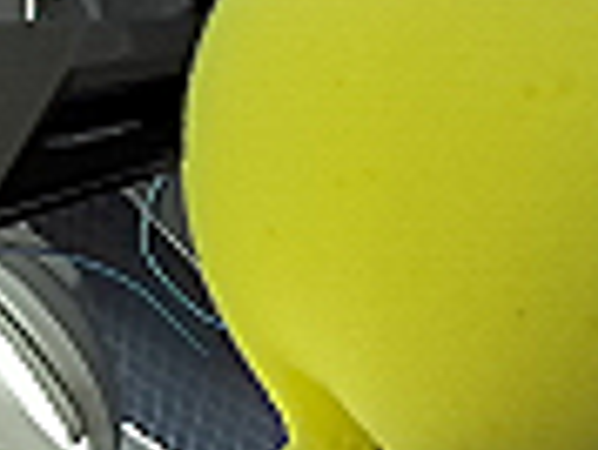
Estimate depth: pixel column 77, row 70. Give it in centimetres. I'd say 26.4 cm.
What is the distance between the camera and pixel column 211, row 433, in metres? 1.171 m or so.
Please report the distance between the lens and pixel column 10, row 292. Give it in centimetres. About 75.6 cm from the camera.
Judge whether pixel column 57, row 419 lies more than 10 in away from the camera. Yes.
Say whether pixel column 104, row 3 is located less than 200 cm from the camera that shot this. Yes.
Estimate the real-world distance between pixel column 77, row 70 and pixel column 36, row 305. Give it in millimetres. It's about 575 mm.
